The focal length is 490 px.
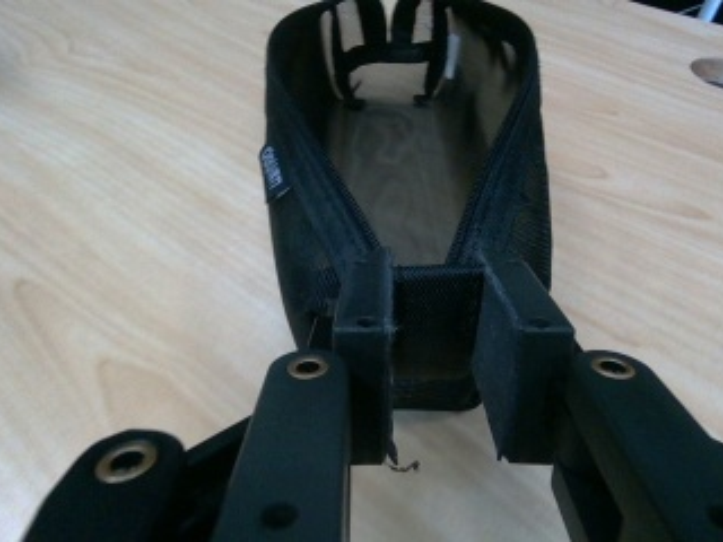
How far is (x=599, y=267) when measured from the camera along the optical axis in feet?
0.675

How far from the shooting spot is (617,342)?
0.594ft

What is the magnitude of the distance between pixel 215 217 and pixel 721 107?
0.308 meters

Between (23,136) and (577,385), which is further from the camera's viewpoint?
(23,136)

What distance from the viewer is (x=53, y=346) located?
18.2cm

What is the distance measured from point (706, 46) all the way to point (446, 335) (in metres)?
0.391

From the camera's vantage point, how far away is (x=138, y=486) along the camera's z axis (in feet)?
0.182

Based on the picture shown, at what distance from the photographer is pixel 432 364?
10.2 centimetres

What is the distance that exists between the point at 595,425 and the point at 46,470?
6.28 inches

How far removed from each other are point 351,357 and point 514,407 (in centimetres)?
2.8

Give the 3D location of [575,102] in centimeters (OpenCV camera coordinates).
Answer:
(13.2, -10.4, 29.7)

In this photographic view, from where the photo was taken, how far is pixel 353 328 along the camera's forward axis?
76mm

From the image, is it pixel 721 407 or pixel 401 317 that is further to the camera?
pixel 721 407

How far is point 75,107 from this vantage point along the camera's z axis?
289 mm

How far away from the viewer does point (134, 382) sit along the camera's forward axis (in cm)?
17.2

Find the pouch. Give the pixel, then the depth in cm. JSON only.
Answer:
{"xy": [414, 147], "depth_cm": 25.3}

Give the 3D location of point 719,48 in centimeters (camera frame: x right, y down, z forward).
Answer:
(26.5, -16.5, 34.8)

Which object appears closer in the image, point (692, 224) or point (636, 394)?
point (636, 394)
